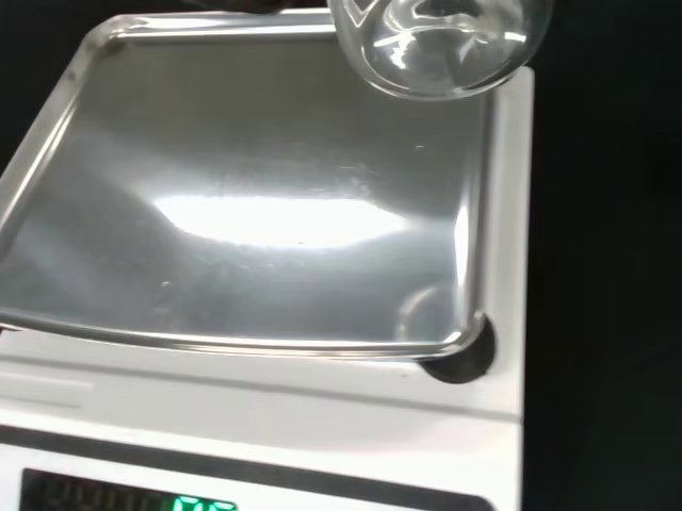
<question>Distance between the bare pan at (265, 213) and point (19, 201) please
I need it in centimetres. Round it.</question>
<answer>10 cm</answer>
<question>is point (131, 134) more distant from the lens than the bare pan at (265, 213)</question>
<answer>Yes</answer>
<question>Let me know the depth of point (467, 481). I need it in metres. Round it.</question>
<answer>0.18 m</answer>
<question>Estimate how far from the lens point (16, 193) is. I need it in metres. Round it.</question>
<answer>0.26 m</answer>
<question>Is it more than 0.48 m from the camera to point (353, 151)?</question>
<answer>No</answer>
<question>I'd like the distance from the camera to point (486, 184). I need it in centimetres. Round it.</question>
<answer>23 cm</answer>
